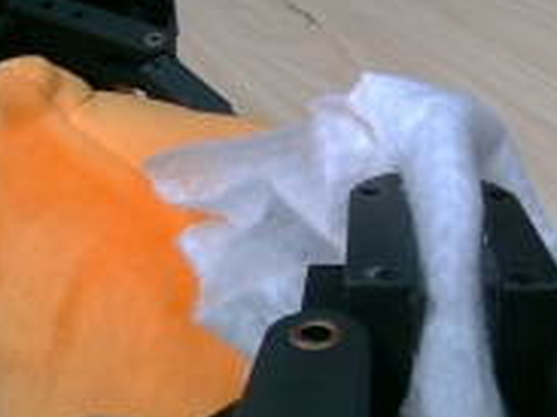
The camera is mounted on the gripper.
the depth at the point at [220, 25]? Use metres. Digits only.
0.453
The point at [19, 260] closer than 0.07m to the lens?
Nope.
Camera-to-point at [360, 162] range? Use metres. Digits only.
0.129
